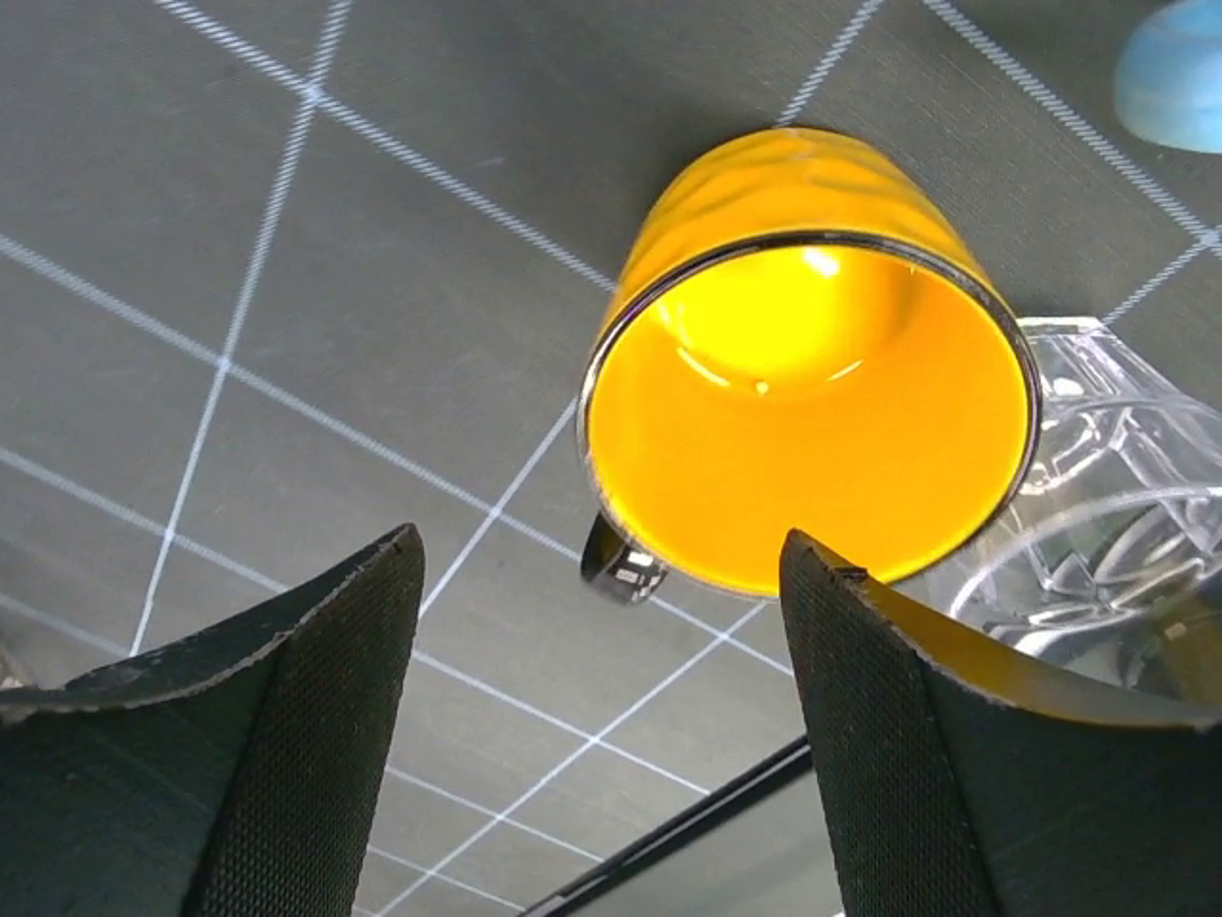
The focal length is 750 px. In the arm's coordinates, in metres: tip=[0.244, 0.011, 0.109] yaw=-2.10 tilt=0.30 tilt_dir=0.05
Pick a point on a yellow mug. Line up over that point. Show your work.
Yellow mug: pixel (812, 367)
Where the gripper would land: (617, 482)
Gap right in the picture ≈ 0.047 m
Gap up in the picture ≈ -0.006 m, ignoring height (the point only appears above the landing spot because of the viewpoint)
Picture right, in the arm's axes = (cos(yaw), sin(yaw)) = (cos(-2.10), sin(-2.10)) = (-0.505, -0.863)
Picture up, in the arm's axes = (-sin(yaw), cos(yaw)) = (0.863, -0.505)
Move = gap right · picture right + gap up · picture up = 0.047 · (-0.505, -0.863) + (-0.006) · (0.863, -0.505) = (-0.029, -0.038) m
Target = tip + move = (0.244, 0.011) + (-0.029, -0.038) = (0.215, -0.027) m
Length of the move = √((-0.029)² + (-0.038)²) = 0.048 m
Lined up before moving (within 0.02 m)? 0.048 ≥ 0.02, so no
